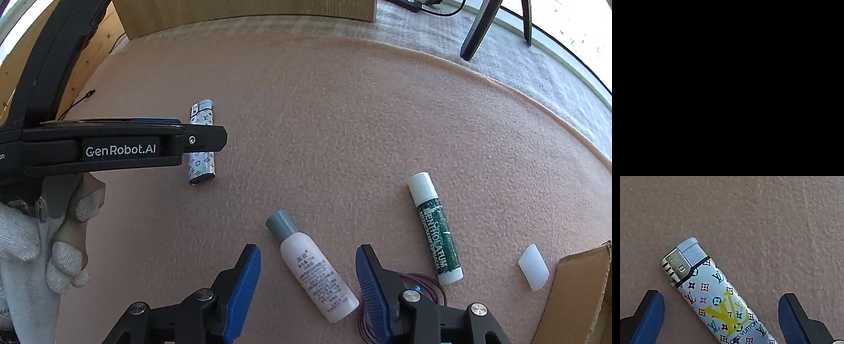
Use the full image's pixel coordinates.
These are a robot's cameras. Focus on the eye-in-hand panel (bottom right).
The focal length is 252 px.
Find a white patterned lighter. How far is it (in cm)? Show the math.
Position in the image: (748, 338)
Edge pixels: (704, 325), (740, 296)
Apparent span = sqrt((740 - 704)^2 + (325 - 296)^2) = 46 px
True span: about 2.4 cm
Depth = focal length * true span / apparent span = 252 * 2.4 / 46 = 13.1 cm
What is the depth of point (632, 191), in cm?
14.6
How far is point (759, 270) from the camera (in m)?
0.146
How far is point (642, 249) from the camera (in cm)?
13.7
